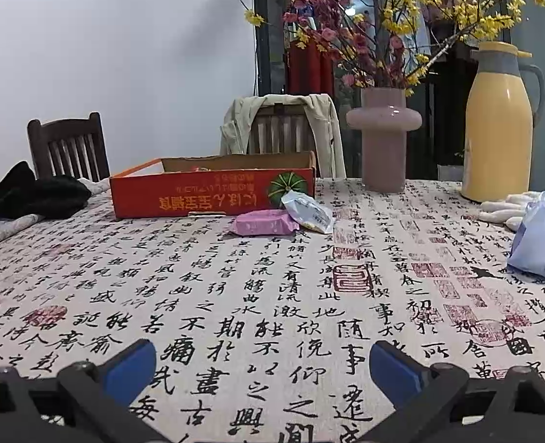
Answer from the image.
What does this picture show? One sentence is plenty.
A gripper reaches over a table covered with a calligraphy-print cloth, on which stand a red box, small packets, a vase of flowers and a yellow jug, with chairs behind.
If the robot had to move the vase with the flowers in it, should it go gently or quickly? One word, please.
Gently
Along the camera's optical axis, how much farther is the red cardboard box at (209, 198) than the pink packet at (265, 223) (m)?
About 0.093 metres.
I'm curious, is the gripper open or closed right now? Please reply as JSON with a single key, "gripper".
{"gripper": "open"}
